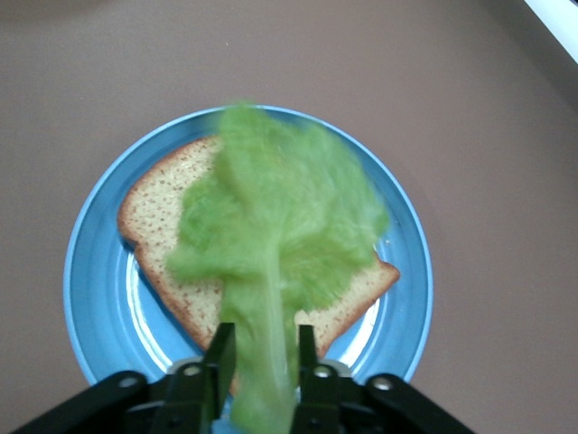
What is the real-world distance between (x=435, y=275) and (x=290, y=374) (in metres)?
0.145

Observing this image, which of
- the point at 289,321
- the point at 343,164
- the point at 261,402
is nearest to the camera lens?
the point at 261,402

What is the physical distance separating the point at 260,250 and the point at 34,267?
0.128m

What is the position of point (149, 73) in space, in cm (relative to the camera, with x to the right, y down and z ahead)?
(-10.0, -10.3, 24.6)

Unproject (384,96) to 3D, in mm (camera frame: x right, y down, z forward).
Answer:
(76, -100, 284)

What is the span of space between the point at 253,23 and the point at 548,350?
0.328m

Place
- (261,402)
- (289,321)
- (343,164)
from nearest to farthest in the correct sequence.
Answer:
(261,402) → (289,321) → (343,164)

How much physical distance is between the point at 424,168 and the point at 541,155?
0.121 metres

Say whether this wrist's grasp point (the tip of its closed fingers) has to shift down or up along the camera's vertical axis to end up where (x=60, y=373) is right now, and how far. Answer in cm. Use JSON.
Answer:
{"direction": "down", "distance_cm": 2.0}

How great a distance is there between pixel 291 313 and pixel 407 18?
300 millimetres

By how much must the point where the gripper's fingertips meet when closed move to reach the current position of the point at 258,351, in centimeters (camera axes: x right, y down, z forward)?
(-0.3, -0.4, -1.8)

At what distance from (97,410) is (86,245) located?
10.5cm

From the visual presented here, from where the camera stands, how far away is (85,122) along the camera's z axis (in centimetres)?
22.4

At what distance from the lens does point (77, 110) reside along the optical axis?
0.225 m

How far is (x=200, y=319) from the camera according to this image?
17.7 centimetres

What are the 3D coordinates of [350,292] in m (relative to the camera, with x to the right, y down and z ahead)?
(0.034, 0.042, 0.200)

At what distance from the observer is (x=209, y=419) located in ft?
0.355

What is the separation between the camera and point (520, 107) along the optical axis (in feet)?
1.039

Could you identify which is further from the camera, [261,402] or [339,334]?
[339,334]

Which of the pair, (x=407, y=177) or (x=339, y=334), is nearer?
(x=339, y=334)

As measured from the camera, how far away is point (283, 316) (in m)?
0.155

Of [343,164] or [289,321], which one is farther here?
[343,164]

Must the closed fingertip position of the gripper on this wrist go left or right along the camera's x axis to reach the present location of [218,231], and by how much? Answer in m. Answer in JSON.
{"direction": "left", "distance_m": 0.025}

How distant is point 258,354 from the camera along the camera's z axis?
0.145 m

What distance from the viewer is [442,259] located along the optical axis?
0.811 feet

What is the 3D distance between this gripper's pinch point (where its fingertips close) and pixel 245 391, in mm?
26

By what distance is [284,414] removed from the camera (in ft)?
0.434
